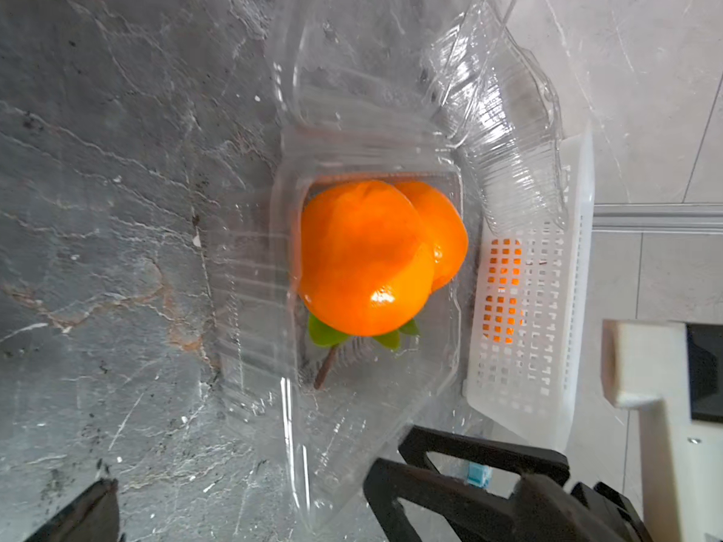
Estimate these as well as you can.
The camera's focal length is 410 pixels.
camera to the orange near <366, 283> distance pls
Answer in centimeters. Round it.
16 cm.
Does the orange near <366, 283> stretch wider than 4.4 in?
No.
